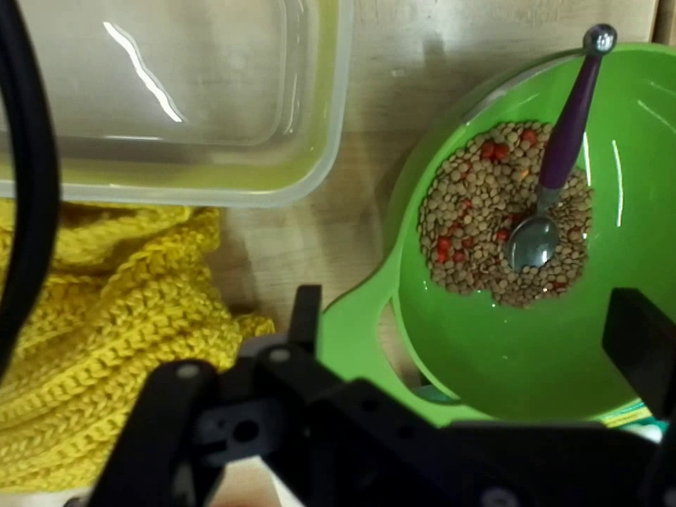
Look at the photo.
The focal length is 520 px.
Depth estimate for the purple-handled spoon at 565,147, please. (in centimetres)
22.5 centimetres
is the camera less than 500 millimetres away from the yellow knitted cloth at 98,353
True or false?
true
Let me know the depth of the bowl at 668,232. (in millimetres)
279 millimetres
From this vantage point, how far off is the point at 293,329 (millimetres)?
129 millimetres
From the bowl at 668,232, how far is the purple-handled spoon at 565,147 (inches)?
4.2 inches
